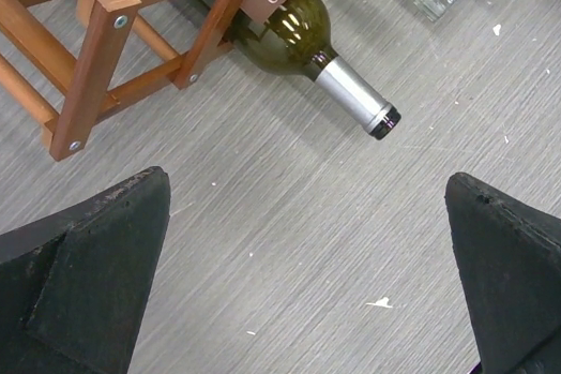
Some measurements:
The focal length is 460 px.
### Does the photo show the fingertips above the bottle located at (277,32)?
No.

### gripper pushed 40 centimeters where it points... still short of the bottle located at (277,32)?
no

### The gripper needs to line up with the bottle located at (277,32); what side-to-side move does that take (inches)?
It comes to 1 inch to the left.

